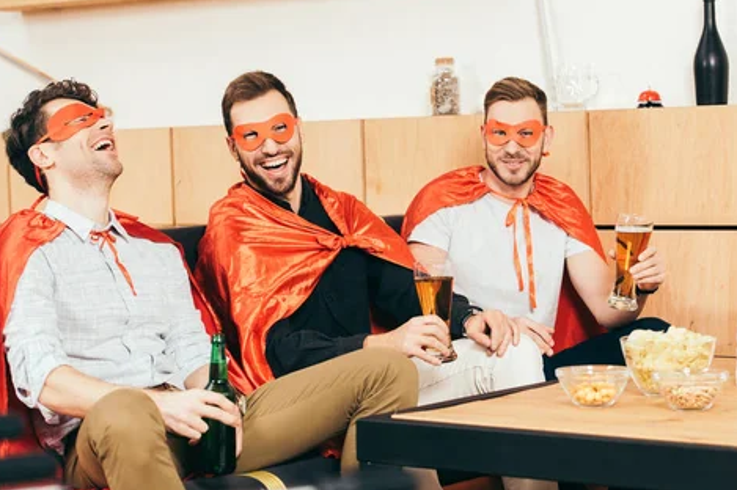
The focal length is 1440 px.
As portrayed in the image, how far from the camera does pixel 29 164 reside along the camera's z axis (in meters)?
3.45

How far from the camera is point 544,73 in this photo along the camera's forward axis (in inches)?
188

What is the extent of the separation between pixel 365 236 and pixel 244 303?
409 millimetres

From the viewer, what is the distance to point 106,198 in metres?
3.40

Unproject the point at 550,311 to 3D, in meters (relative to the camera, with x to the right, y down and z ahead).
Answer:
(0.52, 0.19, 4.08)

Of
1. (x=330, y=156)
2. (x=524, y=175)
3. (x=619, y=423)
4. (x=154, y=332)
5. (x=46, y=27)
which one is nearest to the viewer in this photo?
(x=619, y=423)

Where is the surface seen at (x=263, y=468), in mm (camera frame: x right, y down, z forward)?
(-233, 495, 3194)

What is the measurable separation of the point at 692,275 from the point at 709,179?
11.5 inches

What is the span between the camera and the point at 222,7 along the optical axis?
214 inches

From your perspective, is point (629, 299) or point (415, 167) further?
point (415, 167)

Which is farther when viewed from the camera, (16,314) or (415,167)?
(415,167)

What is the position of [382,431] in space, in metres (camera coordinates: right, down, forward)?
(0.03, 0.37, 2.88)

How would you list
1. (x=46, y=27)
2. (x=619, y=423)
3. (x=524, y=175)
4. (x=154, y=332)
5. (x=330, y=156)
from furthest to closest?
(x=46, y=27), (x=330, y=156), (x=524, y=175), (x=154, y=332), (x=619, y=423)

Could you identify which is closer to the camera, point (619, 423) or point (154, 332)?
point (619, 423)

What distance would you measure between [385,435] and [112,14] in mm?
3263

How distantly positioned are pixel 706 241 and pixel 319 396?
5.28 feet

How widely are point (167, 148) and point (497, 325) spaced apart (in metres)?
2.07

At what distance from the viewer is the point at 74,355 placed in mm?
3182

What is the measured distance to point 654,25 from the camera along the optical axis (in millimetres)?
4596

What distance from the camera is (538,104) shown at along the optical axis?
414 cm

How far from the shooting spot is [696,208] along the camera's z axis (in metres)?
4.30

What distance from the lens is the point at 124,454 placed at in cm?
271

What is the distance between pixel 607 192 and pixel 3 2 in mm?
2687
